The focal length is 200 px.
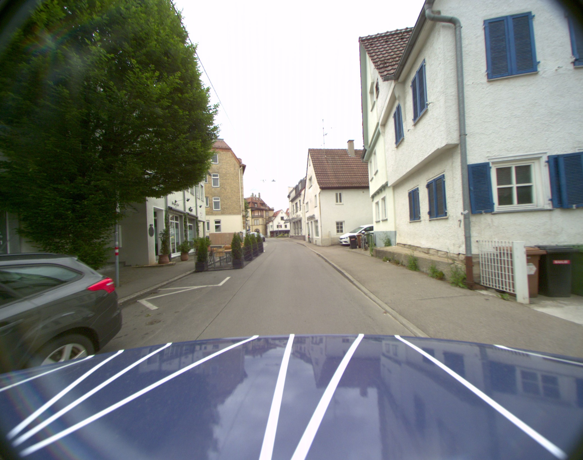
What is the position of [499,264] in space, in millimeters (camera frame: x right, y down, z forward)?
(3932, 617, 3894)

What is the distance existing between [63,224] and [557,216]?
449 inches

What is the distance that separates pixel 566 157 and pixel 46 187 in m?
11.1

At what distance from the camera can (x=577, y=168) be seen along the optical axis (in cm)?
388

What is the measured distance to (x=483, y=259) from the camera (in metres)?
4.18

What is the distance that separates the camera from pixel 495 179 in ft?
14.0

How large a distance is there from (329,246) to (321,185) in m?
5.26

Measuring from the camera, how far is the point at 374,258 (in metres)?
9.09

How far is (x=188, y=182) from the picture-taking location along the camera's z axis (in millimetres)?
7216

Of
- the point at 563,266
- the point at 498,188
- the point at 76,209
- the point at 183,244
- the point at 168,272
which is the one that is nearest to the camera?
the point at 563,266

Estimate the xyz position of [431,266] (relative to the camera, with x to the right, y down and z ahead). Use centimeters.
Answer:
(369, 91, 543)

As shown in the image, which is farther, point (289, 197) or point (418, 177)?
point (289, 197)

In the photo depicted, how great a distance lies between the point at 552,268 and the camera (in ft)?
11.7

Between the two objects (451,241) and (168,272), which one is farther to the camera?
(168,272)

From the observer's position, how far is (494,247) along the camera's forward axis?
4.21 m

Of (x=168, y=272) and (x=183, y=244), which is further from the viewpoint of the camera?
(x=183, y=244)

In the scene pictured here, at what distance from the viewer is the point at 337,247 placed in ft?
55.7

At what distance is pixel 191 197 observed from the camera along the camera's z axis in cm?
1629

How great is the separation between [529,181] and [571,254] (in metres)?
1.58

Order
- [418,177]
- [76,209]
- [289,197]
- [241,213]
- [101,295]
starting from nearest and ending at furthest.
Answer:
[101,295] → [76,209] → [418,177] → [241,213] → [289,197]

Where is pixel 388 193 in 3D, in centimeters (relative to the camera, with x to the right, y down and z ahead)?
(459, -185, 982)

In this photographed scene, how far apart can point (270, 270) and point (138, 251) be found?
616 centimetres

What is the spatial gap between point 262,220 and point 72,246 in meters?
68.6
